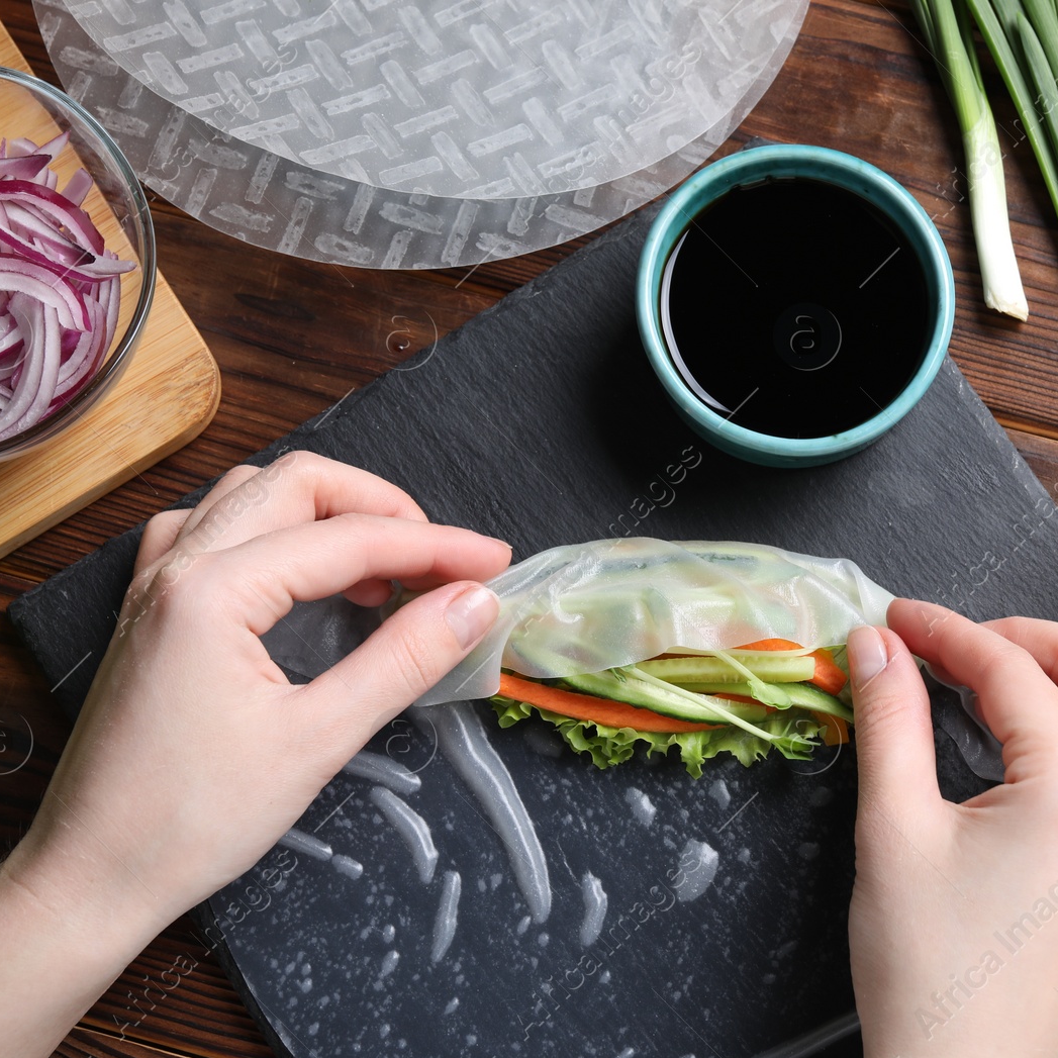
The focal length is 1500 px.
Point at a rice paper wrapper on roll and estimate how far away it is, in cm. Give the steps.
Position in the image: (659, 606)
Edge pixels: (419, 700), (882, 587)
Size in the image = √((882 - 419)² + (700 - 587)²) = 477 px
Actual size ≈ 14.0 cm
Depth = focal length × actual size / size in the image = 1500 × 14.0 / 477 = 44.0 cm
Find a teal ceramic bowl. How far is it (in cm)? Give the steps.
Position in the image: (793, 169)
Edge pixels: (758, 463), (823, 149)
Size in the image = √((823 - 758)² + (463 - 149)²) = 321 px
Actual size ≈ 8.7 cm
Depth = focal length × actual size / size in the image = 1500 × 8.7 / 321 = 40.7 cm
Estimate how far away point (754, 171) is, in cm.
41.4
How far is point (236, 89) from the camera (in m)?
0.438
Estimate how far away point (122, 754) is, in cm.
37.4
